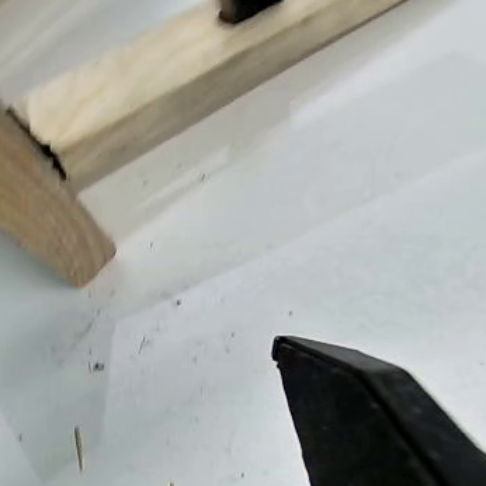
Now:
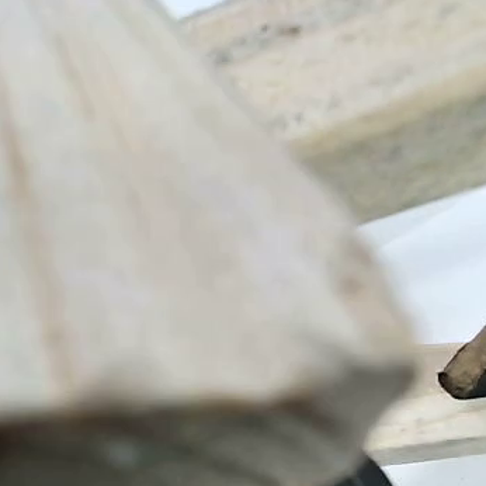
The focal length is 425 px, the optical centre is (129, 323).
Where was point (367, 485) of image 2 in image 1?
on the gripper
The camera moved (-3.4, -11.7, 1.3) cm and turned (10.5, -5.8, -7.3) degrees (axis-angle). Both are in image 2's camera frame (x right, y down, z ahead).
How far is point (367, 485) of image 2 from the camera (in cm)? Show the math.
In image 1: it moves with the camera, so can't triangulate
Estimated depth ~ 5.9 cm
